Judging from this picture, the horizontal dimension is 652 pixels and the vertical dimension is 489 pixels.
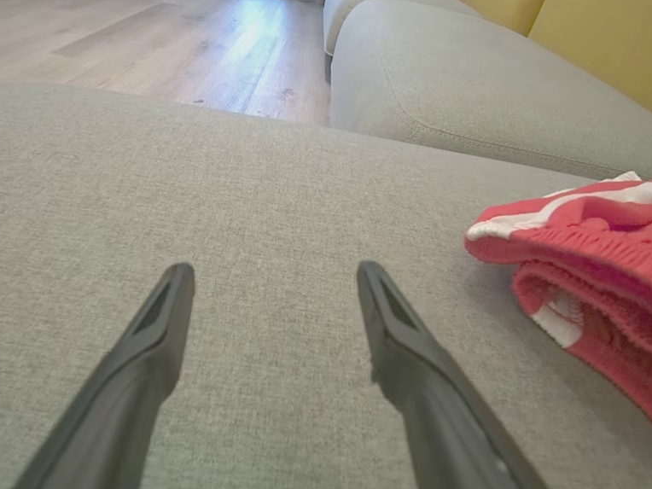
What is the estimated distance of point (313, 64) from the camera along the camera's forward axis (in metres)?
1.880

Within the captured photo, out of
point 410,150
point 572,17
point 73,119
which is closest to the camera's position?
point 73,119

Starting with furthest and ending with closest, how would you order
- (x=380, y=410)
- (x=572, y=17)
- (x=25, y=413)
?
1. (x=572, y=17)
2. (x=380, y=410)
3. (x=25, y=413)

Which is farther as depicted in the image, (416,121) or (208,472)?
(416,121)

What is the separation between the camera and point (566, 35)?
1261 mm

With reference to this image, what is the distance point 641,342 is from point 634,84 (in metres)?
1.044

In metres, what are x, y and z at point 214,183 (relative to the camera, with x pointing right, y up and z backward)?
(-0.066, 0.036, -0.241)

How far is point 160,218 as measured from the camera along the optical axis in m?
0.204

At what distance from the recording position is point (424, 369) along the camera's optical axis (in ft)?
0.249

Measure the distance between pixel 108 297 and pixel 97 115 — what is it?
0.199 m

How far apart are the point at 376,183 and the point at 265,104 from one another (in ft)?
3.916

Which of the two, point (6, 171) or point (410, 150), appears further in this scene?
point (410, 150)

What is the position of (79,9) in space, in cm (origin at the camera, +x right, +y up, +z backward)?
(-114.6, 110.5, -178.8)

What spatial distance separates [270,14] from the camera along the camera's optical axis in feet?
8.404

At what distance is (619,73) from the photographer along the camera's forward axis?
3.325 feet

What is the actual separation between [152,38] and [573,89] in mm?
1604

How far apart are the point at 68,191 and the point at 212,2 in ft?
9.186

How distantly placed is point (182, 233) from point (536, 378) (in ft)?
0.552

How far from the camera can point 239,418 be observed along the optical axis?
137mm

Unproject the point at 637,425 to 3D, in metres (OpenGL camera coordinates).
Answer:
(0.121, -0.071, -0.174)

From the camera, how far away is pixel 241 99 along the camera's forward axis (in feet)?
4.476

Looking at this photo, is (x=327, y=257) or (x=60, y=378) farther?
(x=327, y=257)

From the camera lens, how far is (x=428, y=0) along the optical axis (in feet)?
4.952
